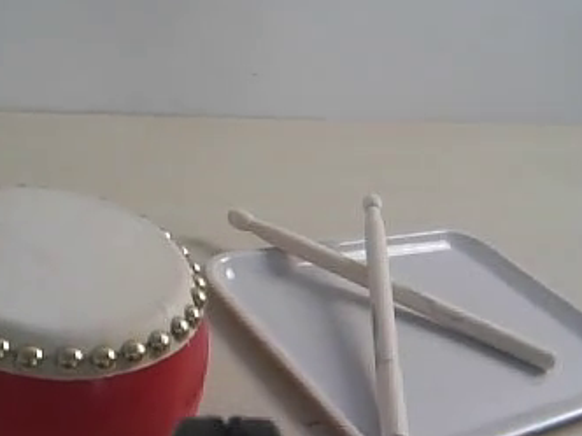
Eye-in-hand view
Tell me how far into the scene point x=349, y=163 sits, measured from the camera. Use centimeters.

Looks like 78.9 cm.

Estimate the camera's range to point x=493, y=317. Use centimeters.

Its depth is about 59.8 cm.

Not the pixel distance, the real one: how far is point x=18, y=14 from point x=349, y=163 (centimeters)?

Around 31.2 cm.

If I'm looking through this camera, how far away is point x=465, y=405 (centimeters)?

Roughly 49.9 cm.

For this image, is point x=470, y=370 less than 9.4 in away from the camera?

no

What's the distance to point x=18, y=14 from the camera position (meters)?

0.658 m.

